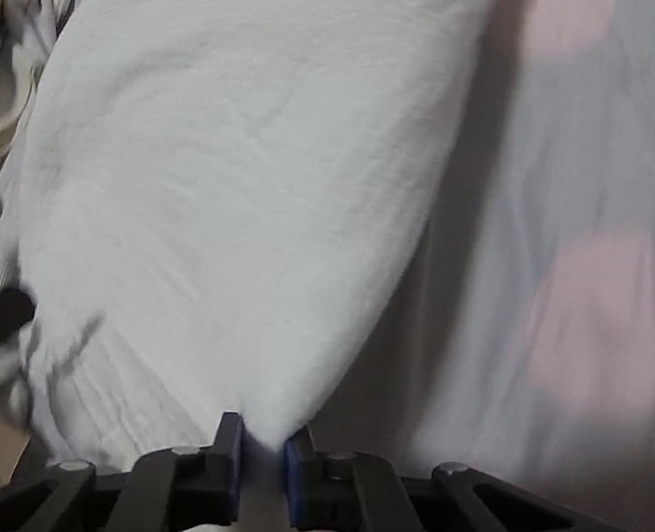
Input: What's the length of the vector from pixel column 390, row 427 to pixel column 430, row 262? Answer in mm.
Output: Best guess: 67 mm.
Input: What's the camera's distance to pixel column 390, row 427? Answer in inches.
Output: Depth: 7.6 in.
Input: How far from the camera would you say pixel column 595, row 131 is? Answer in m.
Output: 0.174 m, roughly.
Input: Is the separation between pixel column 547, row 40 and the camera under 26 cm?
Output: Yes
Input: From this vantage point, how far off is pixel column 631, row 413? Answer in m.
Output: Approximately 0.152 m.
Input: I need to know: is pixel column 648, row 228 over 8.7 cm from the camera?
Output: Yes
